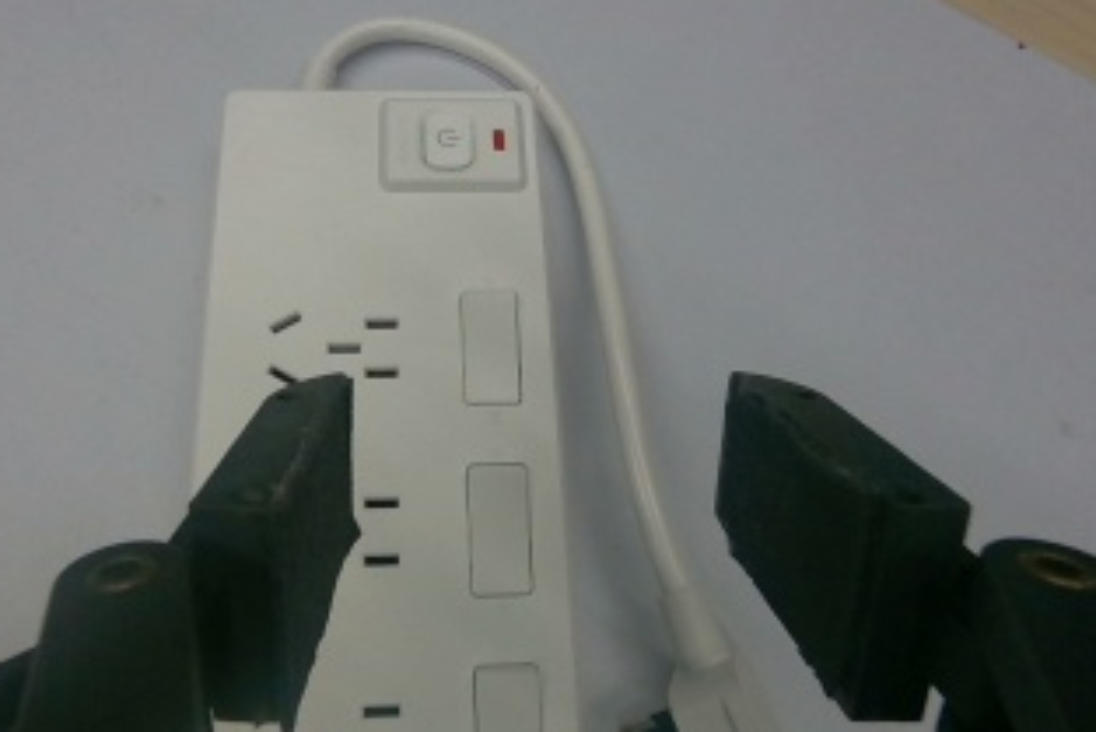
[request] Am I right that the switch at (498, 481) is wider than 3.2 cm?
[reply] no
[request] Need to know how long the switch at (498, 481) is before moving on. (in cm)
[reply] approx. 2.9 cm
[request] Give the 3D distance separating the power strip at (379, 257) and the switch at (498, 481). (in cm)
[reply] approx. 6.4 cm
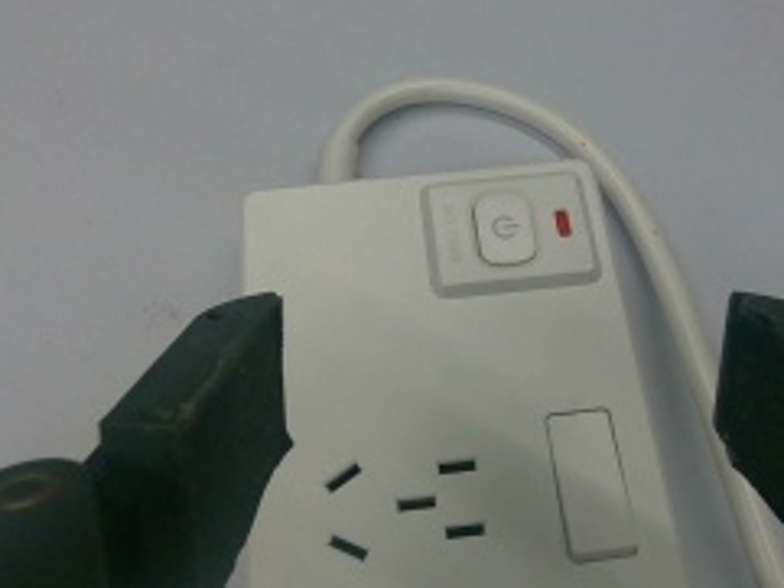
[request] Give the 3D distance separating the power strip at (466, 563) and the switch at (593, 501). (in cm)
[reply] approx. 2.8 cm
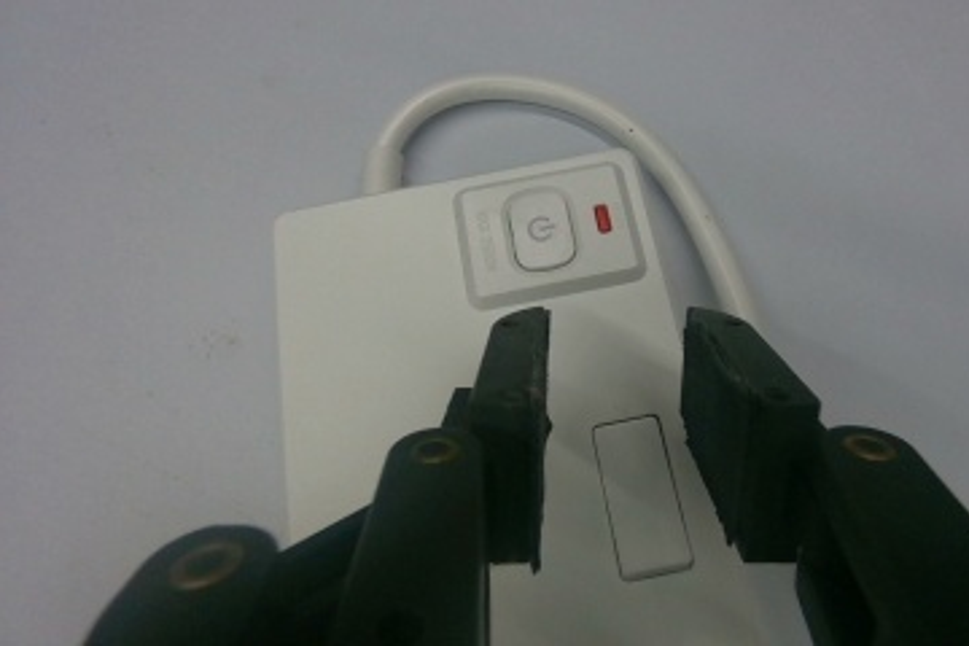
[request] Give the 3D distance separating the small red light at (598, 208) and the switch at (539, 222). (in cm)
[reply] approx. 1.3 cm
